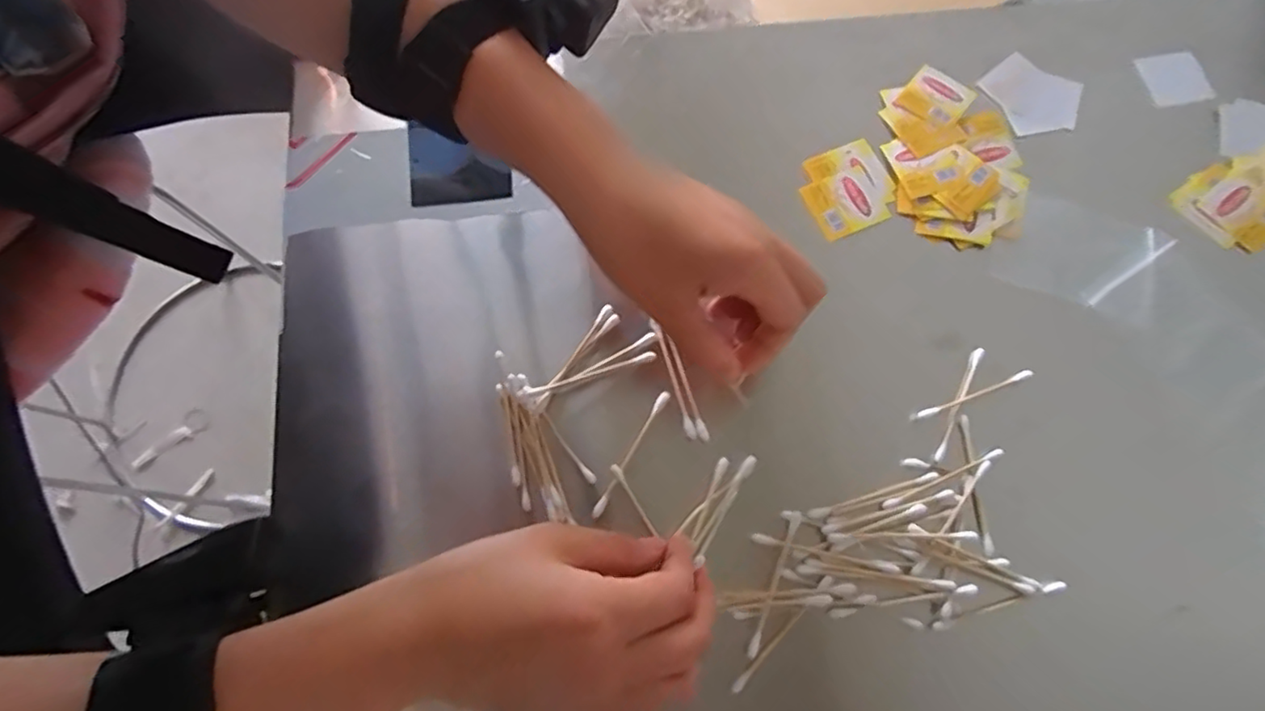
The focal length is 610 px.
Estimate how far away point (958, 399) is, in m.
0.327
